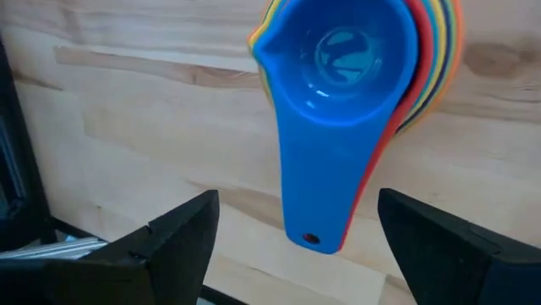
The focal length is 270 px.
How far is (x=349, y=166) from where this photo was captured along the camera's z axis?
11.8 cm

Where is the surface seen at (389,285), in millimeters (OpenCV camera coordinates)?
(88, 101, 210)

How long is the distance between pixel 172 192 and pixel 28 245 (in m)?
0.256

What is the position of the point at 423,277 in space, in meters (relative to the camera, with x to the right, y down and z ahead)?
(0.043, 0.036, 0.079)

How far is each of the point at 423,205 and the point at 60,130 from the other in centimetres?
37.1

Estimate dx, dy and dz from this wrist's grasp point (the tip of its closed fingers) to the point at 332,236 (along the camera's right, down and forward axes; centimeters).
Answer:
(1.9, 2.4, 3.1)

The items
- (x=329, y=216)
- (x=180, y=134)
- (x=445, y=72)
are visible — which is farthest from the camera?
(x=180, y=134)

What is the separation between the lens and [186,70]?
0.218 meters

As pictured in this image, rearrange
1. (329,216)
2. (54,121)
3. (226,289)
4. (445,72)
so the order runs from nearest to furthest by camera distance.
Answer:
(445,72) → (329,216) → (226,289) → (54,121)

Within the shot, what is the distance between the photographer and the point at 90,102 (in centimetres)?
27.4

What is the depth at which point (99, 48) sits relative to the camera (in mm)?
246

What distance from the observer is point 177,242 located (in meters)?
0.070

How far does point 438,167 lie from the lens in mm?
170

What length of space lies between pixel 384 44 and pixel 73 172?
1.211ft

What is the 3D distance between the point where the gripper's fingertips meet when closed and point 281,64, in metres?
0.057

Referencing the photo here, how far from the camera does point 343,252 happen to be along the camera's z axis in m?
0.216

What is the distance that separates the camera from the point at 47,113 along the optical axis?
0.308 metres

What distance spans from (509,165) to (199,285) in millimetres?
175

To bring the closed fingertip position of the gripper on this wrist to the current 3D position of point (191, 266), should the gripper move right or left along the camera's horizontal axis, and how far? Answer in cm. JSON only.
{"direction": "left", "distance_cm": 3.5}

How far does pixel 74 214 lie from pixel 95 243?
4.9 cm

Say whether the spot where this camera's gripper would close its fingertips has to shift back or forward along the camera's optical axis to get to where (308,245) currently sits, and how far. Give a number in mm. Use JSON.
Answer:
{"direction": "forward", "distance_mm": 41}

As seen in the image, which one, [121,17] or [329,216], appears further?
[121,17]

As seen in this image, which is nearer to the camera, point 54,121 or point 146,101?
point 146,101

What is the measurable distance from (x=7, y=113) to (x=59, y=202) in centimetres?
12.5

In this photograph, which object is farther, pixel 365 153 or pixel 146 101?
pixel 146 101

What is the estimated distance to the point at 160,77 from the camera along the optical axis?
230mm

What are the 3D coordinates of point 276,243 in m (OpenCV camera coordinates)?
(0.001, 0.079, 0.240)
